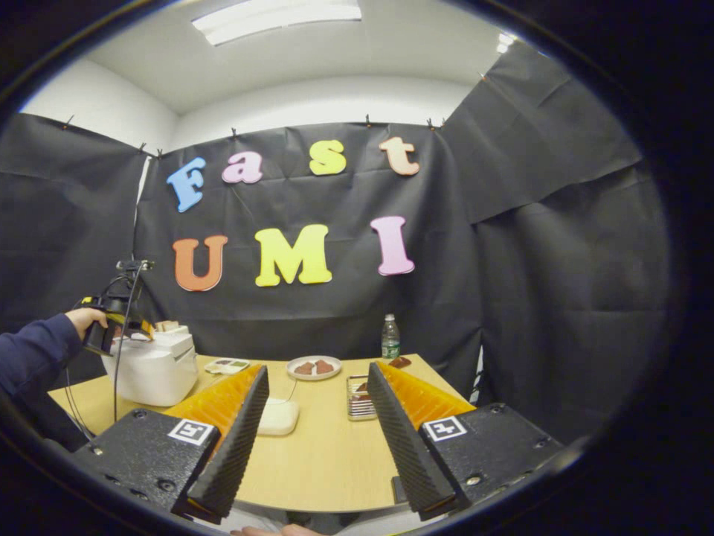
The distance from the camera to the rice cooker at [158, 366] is 34.9 centimetres.
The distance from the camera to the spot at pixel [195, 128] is 144.2 centimetres.
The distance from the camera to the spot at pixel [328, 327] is 103.6 centimetres.
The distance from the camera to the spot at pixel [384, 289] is 108.3 centimetres.
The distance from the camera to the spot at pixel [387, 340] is 77.1 centimetres.
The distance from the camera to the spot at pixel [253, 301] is 102.2 centimetres.
